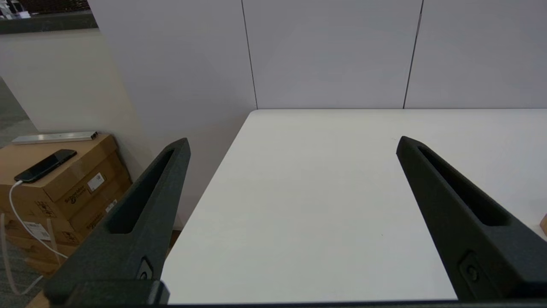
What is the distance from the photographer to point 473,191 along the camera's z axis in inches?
3.35

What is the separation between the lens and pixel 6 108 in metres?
2.553

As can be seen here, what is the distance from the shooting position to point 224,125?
0.868 metres

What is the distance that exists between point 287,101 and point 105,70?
662 millimetres

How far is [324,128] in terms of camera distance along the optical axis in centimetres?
67.4

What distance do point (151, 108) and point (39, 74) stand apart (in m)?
0.517

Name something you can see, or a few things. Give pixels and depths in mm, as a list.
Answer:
- phone [45, 165]: 937 mm

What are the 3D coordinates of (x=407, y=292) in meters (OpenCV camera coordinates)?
(0.159, 0.165, 0.336)

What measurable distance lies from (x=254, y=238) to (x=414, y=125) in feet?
1.522

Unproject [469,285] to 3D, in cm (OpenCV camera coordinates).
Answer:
(5.4, 3.6, 7.7)

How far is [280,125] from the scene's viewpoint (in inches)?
27.82

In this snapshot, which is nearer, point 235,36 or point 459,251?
point 459,251

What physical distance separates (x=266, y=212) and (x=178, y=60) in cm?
53.8

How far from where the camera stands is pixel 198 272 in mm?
383

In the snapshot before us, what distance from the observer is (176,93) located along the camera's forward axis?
832mm

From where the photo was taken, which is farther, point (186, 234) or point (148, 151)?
point (148, 151)

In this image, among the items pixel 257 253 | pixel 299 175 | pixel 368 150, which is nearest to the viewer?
pixel 257 253

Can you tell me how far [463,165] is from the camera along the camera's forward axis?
20.33 inches
